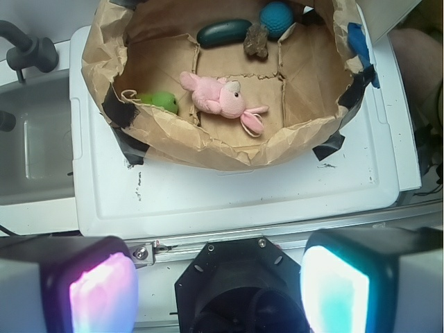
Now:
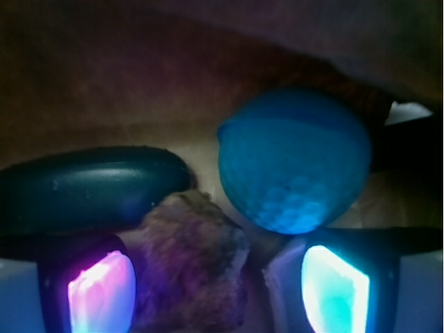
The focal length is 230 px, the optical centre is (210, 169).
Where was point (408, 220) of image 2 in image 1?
[312, 38]
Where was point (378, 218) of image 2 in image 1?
[303, 38]
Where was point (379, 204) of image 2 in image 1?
[303, 34]
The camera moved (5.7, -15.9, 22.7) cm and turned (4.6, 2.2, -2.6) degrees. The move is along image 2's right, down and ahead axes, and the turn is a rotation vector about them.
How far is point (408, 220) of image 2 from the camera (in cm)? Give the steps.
Match in image 1: (312, 38)
Lens distortion: too large to triangulate
Estimated depth ≈ 7.6 cm
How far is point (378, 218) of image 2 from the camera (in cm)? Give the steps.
Match in image 1: (303, 38)
Lens distortion: too large to triangulate
Estimated depth ≈ 7.7 cm
